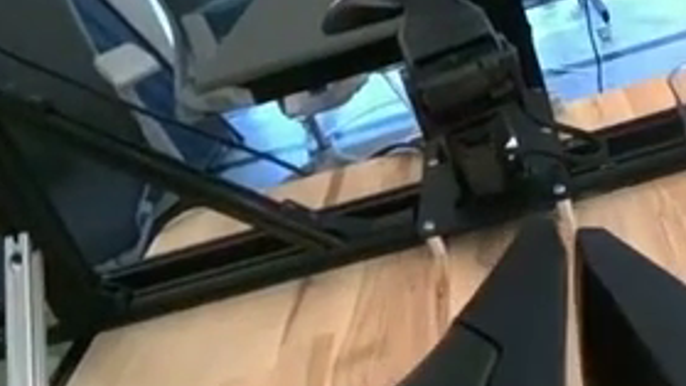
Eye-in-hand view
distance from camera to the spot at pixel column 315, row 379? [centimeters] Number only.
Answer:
56.8
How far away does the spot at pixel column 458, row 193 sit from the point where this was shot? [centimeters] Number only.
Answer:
66.1
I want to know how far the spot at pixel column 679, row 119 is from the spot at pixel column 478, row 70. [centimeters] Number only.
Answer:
19.3
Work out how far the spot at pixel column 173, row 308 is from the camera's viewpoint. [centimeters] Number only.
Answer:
72.4
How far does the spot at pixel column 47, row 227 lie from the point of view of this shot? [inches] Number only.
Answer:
27.5
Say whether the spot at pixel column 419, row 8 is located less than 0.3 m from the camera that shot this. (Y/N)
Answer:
N
